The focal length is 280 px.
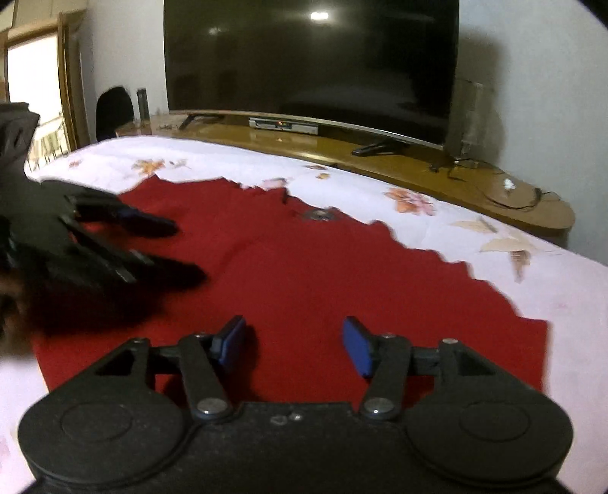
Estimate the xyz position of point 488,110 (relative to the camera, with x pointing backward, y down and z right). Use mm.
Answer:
(-618, -444, 575)

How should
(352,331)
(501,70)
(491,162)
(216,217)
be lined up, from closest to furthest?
(352,331) < (216,217) < (501,70) < (491,162)

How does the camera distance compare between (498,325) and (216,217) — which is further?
(216,217)

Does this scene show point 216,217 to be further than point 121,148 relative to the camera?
No

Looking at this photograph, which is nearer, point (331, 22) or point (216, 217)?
point (216, 217)

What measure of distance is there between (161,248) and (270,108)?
809mm

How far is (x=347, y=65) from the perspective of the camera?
2.136 ft

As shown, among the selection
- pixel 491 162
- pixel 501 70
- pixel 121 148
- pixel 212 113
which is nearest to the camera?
pixel 121 148

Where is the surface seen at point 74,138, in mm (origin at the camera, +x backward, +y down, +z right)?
(-2203, -1337, -2448)

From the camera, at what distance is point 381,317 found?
175 mm

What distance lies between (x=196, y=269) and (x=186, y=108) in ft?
3.800

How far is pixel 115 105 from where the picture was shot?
5.412ft

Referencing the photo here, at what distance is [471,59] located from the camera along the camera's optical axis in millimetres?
616

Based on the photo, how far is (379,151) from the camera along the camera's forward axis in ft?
2.385

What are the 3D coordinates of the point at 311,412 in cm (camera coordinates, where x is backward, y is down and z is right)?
(-5.6, 3.4, 0.3)

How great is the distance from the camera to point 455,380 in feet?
0.201

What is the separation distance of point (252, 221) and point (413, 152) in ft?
2.195

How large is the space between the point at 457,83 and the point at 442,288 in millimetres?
778

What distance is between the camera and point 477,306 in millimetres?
177

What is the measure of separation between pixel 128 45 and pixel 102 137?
79.6 centimetres

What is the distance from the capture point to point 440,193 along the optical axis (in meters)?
0.562

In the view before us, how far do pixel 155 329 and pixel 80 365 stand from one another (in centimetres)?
5.6

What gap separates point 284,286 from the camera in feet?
0.629
